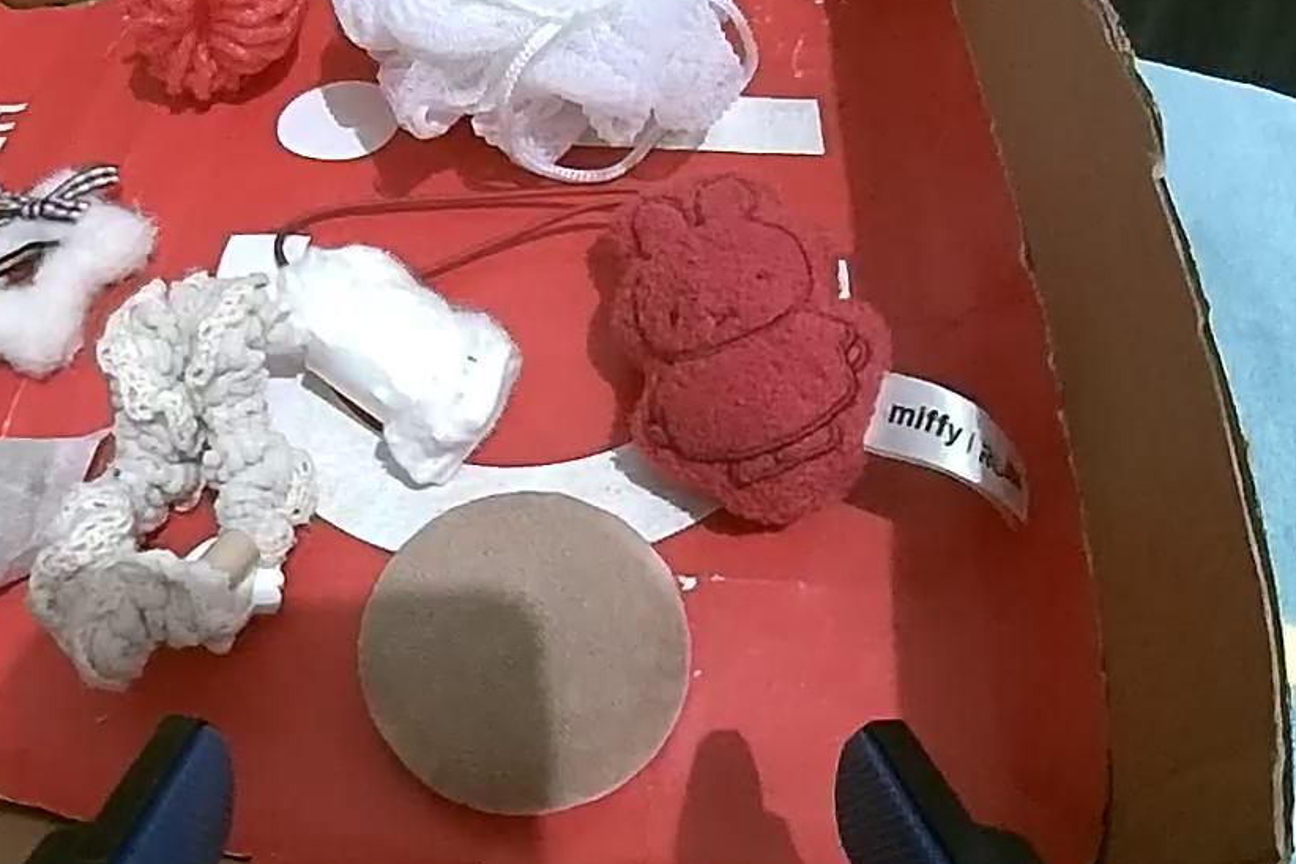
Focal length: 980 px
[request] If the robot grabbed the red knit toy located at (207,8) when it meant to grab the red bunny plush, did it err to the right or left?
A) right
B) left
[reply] B
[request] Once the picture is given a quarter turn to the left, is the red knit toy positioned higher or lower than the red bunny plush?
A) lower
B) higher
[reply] A
